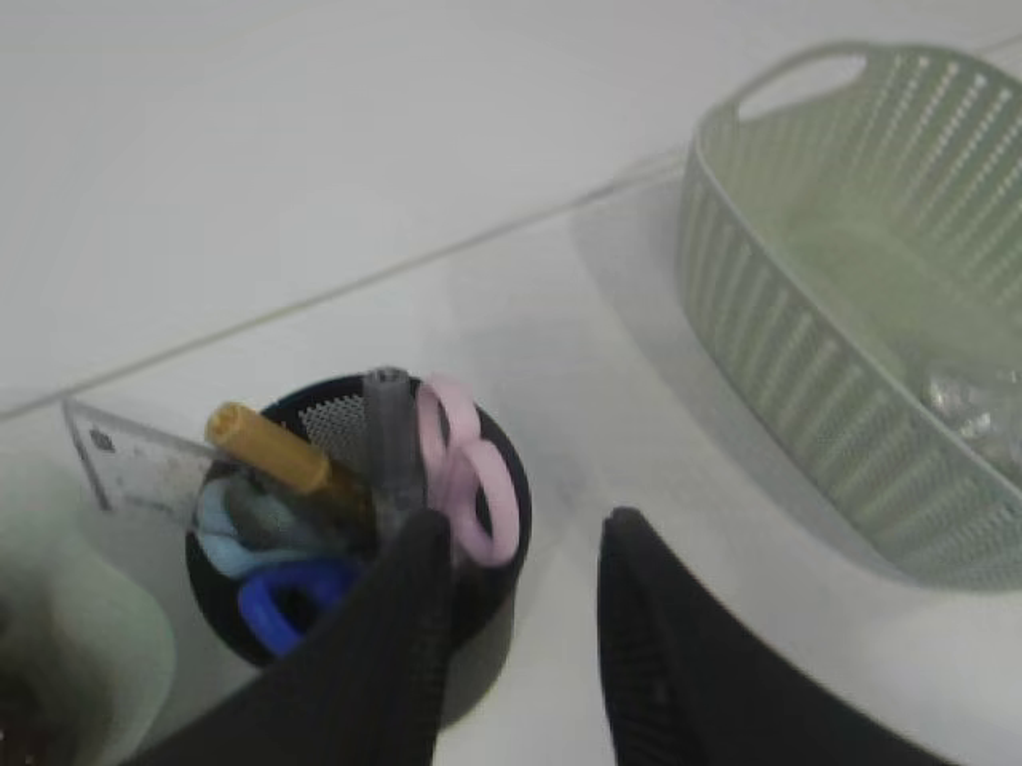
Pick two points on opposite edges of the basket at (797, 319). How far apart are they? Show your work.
True size ≈ 19.4 cm
Opposite edges: (848, 42), (848, 524)
Size in the image = 524 - 42 = 482 px
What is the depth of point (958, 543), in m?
0.25
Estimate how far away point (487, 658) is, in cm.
22.5
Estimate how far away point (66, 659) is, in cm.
23.5
